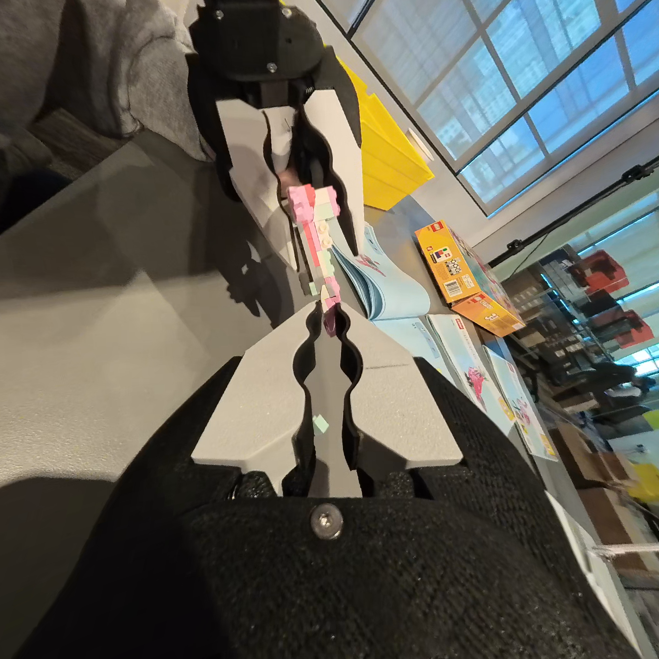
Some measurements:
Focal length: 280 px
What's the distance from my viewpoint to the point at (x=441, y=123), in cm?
approximately 258.9 centimeters

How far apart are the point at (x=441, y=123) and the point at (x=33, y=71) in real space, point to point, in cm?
approximately 326.7 centimeters

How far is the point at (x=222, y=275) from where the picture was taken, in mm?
approximately 200 millimeters

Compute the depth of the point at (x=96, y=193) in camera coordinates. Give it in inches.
approximately 6.6 inches

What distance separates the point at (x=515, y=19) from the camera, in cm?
approximately 209.4 centimeters

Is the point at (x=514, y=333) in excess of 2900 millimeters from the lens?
yes

